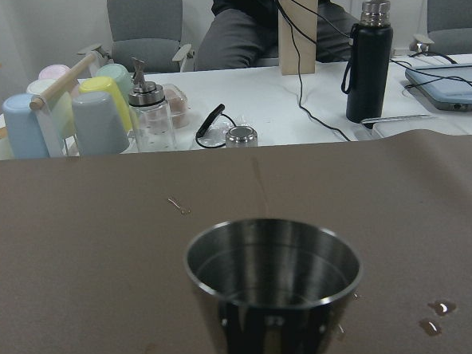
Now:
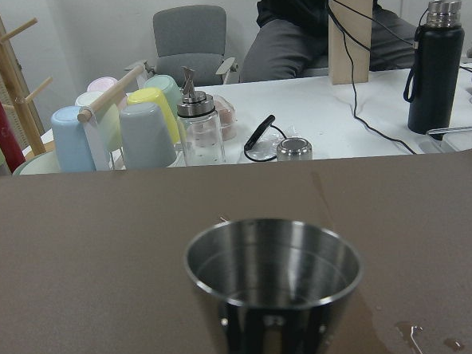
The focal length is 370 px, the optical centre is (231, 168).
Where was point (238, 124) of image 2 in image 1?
[191, 112]
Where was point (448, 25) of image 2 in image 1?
[379, 24]
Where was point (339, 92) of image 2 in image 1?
[287, 83]
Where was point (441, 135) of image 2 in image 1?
[372, 125]
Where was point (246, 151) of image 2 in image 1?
[198, 138]
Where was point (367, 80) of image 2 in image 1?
[313, 72]
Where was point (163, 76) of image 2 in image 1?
[115, 65]
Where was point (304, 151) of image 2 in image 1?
[250, 138]
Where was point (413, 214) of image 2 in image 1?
[333, 192]
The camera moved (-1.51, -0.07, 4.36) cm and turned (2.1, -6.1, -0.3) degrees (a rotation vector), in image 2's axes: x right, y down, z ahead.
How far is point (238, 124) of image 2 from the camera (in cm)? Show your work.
Same point in image 1: (191, 112)
Lens distortion: small
Corrected for the turn = (191, 112) rotated by (-2.1, 6.1, 0.3) degrees = (231, 126)
Parallax in x = 231 − 238 = -7 px, too small to triangulate
Estimated depth ≈ 82.8 cm
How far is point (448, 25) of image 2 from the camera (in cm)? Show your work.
Same point in image 1: (379, 24)
Lens distortion: small
Corrected for the turn = (379, 24) rotated by (-2.1, 6.1, 0.3) degrees = (425, 34)
Parallax in x = 425 − 448 = -23 px
Pixels from centre = 425 − 231 = 194 px
Depth = (focal length × move right − pixels from centre × move ahead) / parallax = (370 × (-1.51) − 194 × 4.36) / (-23) = (-558.7 − 845.84) / (-23) = -1404.54 / (-23) = 61.1 cm
